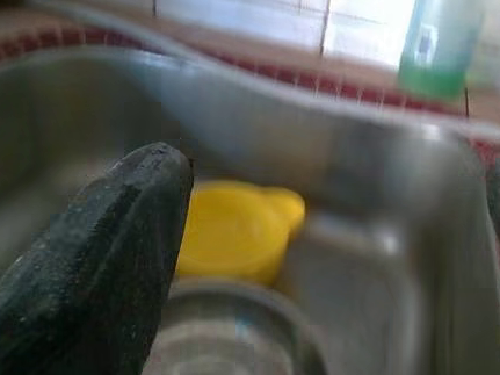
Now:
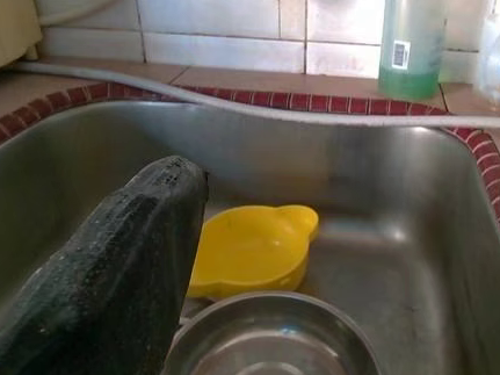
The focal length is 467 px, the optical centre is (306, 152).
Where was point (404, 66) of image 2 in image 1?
[428, 58]
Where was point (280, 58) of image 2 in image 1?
[296, 28]
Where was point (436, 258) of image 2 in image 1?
[426, 277]
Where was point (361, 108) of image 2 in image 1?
[373, 97]
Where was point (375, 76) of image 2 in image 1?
[396, 63]
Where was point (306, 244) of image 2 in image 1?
[286, 235]
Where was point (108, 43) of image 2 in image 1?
out of view
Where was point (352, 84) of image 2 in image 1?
[369, 68]
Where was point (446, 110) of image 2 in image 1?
[466, 114]
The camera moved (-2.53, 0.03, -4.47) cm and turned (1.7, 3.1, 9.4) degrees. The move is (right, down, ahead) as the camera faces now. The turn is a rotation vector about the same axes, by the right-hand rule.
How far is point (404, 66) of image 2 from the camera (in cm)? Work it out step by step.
Same point in image 1: (428, 58)
Lens distortion: small
Corrected for the turn = (428, 58) rotated by (-1.7, -3.1, -9.4) degrees = (385, 57)
Parallax in x = 385 - 404 = -19 px
Pixels from centre = 385 - 306 = 79 px
Depth = (focal length · move right - pixels from centre · move ahead) / parallax = (467 · (-2.53) - 79 · (-4.47)) / (-19) = (-1181.51 - (-353.13)) / (-19) = -828.38 / (-19) = 43.6 cm
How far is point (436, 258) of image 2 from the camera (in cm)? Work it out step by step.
Same point in image 1: (426, 277)
Lens distortion: small
Corrected for the turn = (426, 277) rotated by (-1.7, -3.1, -9.4) degrees = (420, 271)
Parallax in x = 420 - 436 = -16 px
Pixels from centre = 420 - 306 = 114 px
Depth = (focal length · move right - pixels from centre · move ahead) / parallax = (467 · (-2.53) - 114 · (-4.47)) / (-16) = (-1181.51 - (-509.58)) / (-16) = -671.93 / (-16) = 42.0 cm
